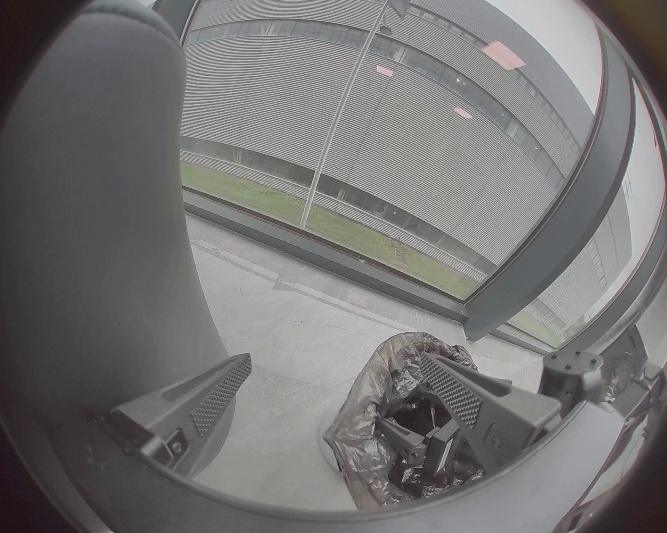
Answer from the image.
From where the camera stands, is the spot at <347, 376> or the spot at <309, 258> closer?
The spot at <347, 376>
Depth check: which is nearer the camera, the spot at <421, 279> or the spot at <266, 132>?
The spot at <266, 132>
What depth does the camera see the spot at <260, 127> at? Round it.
42 cm
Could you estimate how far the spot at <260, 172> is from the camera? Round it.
52 cm
